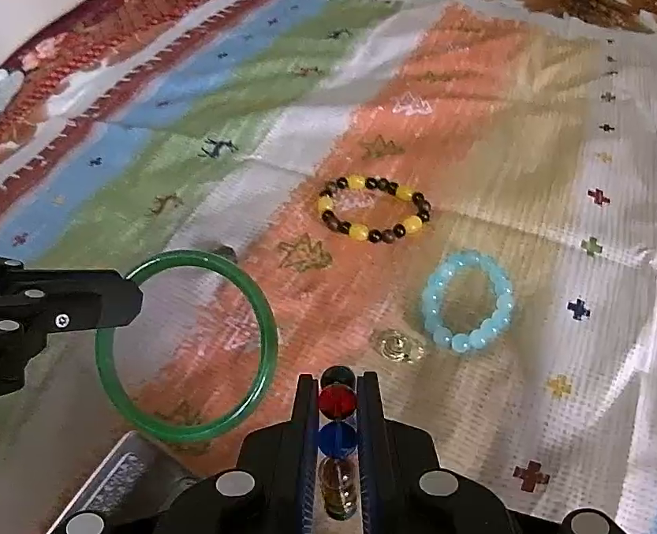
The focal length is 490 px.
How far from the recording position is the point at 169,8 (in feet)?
2.409

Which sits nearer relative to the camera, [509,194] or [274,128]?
[509,194]

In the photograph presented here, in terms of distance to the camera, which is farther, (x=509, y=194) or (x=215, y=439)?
(x=509, y=194)

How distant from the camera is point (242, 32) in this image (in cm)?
61.9

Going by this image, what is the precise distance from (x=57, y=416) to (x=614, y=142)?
0.503 meters

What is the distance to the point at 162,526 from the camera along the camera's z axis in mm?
65

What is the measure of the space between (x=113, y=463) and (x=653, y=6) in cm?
88.4

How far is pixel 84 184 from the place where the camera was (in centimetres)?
43.8

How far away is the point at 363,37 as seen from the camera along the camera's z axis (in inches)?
21.93

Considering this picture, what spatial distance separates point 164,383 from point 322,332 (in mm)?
105

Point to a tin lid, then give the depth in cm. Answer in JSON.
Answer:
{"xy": [125, 471], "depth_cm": 19.8}

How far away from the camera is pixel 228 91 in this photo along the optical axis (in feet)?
1.673

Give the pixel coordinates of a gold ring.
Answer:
(397, 345)

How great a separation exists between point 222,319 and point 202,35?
50.5 cm

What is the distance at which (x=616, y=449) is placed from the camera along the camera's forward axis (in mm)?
223

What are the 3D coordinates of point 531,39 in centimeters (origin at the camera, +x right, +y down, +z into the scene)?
(25.2, -28.7, 52.1)

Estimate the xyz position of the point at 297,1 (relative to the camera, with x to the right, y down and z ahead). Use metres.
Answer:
(-0.051, -0.414, 0.676)

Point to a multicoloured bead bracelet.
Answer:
(337, 438)

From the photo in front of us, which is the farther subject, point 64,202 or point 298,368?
point 64,202

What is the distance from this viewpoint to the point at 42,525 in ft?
0.727
